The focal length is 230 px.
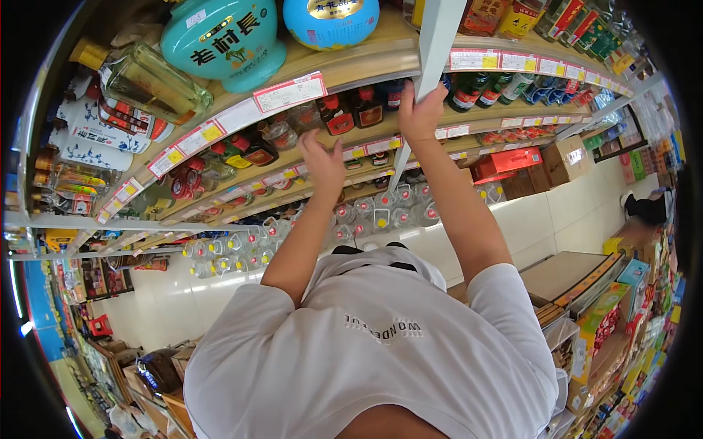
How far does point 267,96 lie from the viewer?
246 mm

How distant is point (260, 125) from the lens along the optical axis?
423 mm

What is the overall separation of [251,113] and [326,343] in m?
0.301

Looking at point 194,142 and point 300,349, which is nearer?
point 300,349

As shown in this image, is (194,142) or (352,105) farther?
(352,105)

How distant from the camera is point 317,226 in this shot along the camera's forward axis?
0.434 meters

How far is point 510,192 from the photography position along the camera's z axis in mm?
1324

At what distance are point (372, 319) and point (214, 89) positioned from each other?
1.360 ft

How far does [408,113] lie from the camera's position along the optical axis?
1.096 feet

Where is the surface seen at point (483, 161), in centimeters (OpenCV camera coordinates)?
(69.7, -31.0, 99.5)

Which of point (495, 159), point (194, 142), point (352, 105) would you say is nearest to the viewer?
point (194, 142)

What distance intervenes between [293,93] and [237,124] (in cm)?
9.1

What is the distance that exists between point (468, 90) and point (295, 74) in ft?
1.298

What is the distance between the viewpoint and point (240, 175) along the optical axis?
560 millimetres

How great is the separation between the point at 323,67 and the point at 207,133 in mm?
190

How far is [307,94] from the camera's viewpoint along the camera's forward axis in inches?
10.08

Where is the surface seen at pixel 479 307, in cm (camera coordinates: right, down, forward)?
(18.7, 12.5, 26.9)

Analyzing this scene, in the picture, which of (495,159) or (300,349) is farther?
(495,159)

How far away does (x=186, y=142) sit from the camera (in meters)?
0.265

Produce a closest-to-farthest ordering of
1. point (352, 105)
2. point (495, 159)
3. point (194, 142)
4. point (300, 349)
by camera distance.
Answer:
point (300, 349) < point (194, 142) < point (352, 105) < point (495, 159)

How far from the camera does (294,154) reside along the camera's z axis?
1.810 ft

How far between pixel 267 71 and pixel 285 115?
311 mm

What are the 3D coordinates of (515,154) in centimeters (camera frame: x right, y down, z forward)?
(81.3, -32.5, 85.1)
